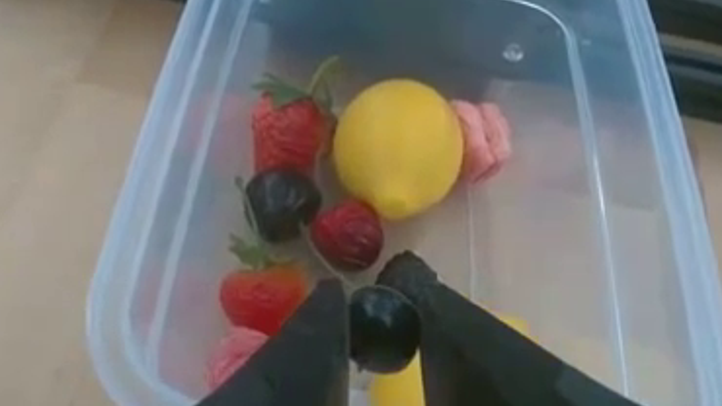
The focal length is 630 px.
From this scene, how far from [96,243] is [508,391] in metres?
0.17

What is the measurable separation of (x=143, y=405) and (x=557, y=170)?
0.20m

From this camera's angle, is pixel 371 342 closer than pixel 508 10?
Yes

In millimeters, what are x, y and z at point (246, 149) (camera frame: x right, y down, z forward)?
(-40, -19, 220)

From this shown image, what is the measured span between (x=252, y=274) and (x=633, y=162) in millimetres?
113

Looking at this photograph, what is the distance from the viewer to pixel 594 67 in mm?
198

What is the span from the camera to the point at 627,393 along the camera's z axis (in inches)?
8.29

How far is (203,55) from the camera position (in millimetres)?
149

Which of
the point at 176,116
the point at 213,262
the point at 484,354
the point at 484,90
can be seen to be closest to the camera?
the point at 484,354

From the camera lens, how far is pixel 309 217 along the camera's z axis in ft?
0.68

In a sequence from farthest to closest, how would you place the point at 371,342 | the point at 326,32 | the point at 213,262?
the point at 326,32 → the point at 213,262 → the point at 371,342

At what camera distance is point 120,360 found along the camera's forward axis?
102mm

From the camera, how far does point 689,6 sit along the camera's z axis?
12.05 inches

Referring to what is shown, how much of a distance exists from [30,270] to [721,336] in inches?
7.46

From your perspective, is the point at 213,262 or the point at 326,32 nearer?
the point at 213,262

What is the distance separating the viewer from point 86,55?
251 mm

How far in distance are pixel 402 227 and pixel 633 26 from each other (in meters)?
0.10

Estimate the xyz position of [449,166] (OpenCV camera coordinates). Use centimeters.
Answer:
(2.8, -1.2, 21.0)

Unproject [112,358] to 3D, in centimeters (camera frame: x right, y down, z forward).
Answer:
(-4.1, 2.6, 10.2)

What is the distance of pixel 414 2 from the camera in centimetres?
22.6

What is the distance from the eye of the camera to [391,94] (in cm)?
21.3

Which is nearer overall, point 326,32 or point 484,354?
point 484,354

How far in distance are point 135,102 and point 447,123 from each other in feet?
0.39
